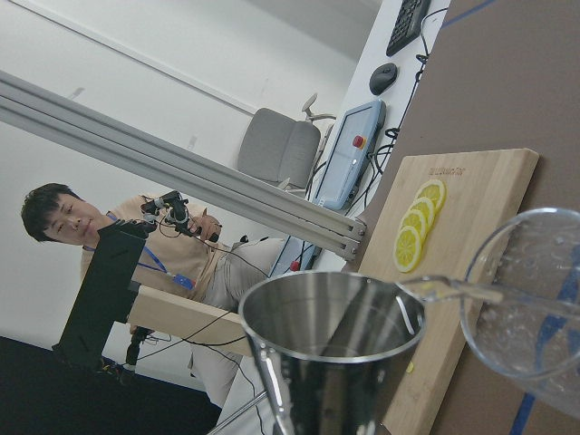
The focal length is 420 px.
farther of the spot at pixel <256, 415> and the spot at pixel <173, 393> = spot at pixel <173, 393>
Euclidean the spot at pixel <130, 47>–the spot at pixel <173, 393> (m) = 1.99
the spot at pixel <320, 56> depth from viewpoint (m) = 2.70
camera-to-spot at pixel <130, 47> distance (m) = 2.37
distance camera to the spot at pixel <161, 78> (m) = 2.43
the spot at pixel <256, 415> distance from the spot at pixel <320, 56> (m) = 2.24
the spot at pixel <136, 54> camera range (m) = 2.37
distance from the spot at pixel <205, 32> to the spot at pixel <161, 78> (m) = 0.38
